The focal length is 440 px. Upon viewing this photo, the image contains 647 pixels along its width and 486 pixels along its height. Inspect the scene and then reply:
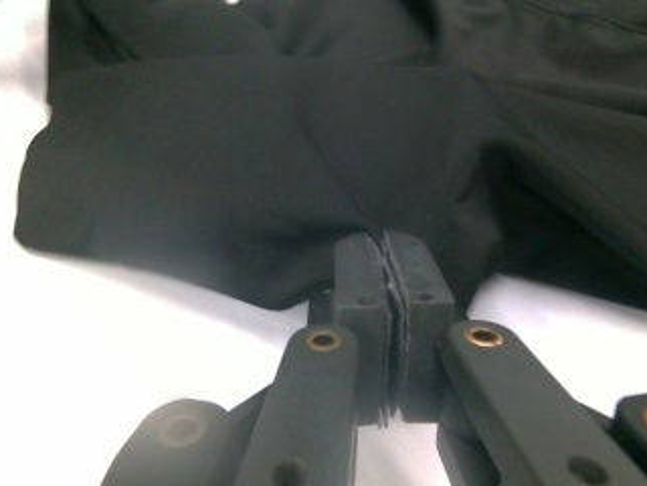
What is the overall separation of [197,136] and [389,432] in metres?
0.131

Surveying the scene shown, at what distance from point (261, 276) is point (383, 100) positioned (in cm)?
9.0

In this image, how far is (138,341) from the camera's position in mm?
146

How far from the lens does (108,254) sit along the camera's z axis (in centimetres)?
16.1

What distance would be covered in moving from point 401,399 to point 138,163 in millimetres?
140

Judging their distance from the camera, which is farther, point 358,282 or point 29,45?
point 29,45

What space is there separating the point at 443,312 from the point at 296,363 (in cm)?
2.8

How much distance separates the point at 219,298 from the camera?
0.144 meters

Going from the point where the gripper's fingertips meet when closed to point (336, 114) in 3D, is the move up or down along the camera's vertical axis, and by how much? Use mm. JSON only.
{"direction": "up", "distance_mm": 58}

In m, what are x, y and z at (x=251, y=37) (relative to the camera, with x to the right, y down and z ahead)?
(-0.036, -0.104, 0.223)

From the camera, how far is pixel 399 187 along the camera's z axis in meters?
0.156

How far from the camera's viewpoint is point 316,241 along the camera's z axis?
5.61 inches

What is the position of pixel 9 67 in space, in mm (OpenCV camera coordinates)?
(-173, -97, 246)

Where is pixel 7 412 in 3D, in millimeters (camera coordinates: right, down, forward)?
(-98, 53, 139)

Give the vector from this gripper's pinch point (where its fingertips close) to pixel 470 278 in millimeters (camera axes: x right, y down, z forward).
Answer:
(31, 4, 16)

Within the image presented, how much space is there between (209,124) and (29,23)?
0.182m

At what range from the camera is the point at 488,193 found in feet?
0.512

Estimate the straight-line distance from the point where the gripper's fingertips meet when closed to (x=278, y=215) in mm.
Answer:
44

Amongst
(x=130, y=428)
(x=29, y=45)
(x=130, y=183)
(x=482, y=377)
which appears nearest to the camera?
(x=482, y=377)

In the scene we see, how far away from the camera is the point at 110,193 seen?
16.9 centimetres

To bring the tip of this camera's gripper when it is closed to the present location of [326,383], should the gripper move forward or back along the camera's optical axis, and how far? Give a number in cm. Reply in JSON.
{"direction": "back", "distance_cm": 5.0}

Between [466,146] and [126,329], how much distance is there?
13.7cm

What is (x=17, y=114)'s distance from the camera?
0.727 ft

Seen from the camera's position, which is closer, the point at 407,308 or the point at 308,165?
the point at 407,308

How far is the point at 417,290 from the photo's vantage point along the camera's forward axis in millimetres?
79

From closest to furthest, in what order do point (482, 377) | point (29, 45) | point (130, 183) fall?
point (482, 377), point (130, 183), point (29, 45)

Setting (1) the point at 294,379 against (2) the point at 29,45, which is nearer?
(1) the point at 294,379
